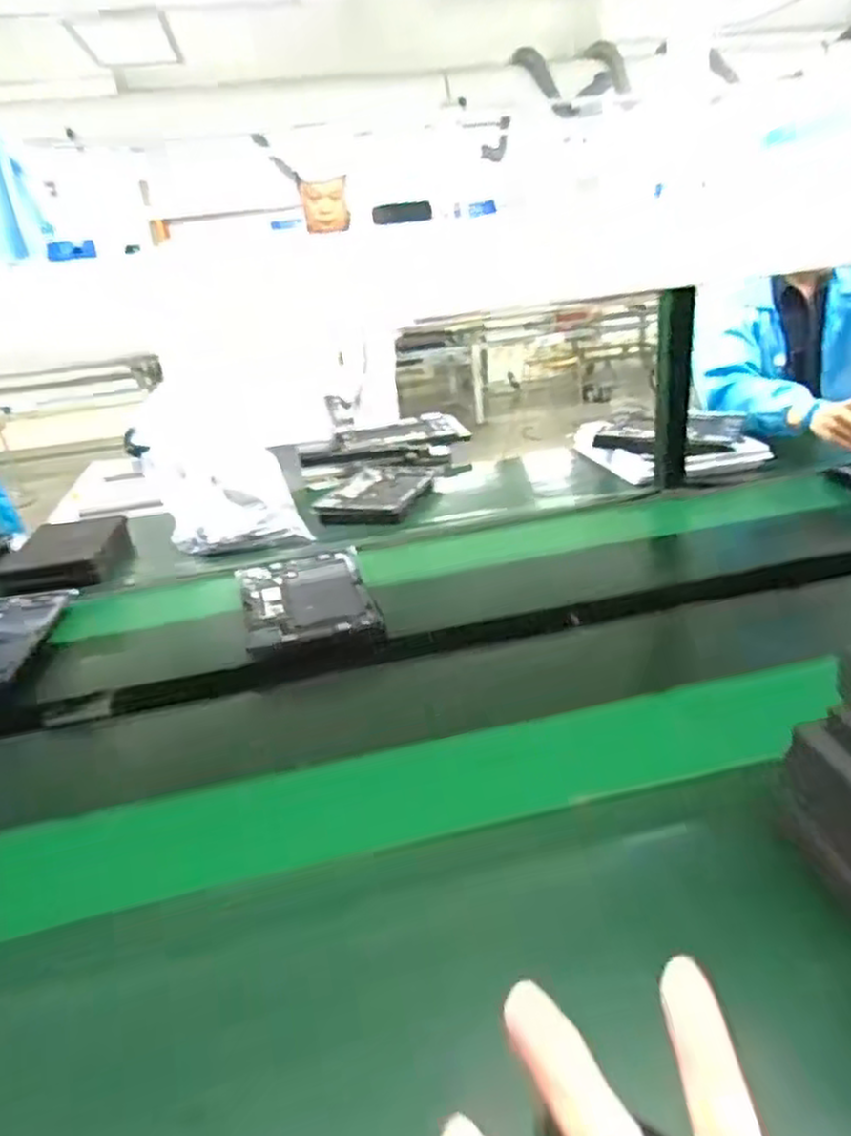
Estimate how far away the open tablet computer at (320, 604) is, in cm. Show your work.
Edge pixels: (243, 624), (375, 600)
True span ≈ 18.7 cm
Span in pixels = sqrt((375 - 243)^2 + (624 - 600)^2) = 134 px
Focal length ≈ 730 px
Depth = focal length * true span / span in pixels = 730 * 18.7 / 134 = 101.9 cm
